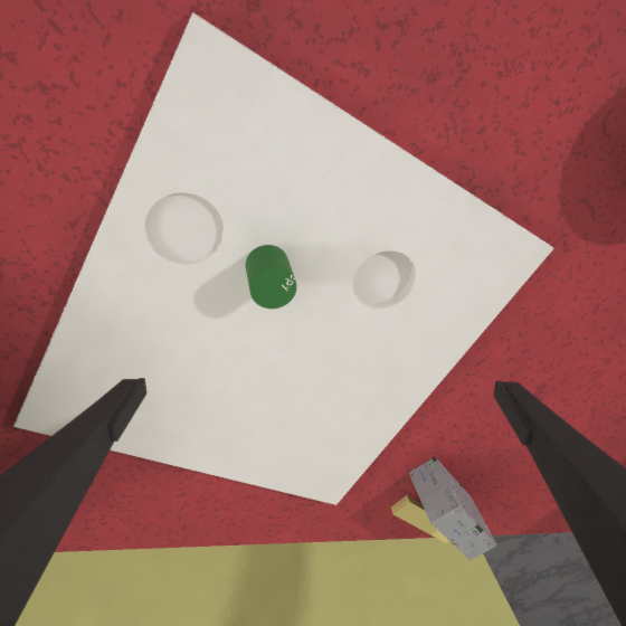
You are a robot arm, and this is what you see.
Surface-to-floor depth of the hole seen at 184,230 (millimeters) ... 3
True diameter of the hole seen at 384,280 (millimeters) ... 33
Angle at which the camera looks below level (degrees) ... 56
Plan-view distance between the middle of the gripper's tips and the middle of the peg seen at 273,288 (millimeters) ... 15
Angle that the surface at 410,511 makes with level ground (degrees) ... 1
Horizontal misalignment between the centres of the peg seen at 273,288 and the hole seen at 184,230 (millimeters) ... 40
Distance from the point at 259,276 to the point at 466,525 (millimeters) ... 224
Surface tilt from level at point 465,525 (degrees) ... 0
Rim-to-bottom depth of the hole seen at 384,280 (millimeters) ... 6
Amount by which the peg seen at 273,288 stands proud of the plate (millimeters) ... 23
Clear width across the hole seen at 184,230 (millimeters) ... 33
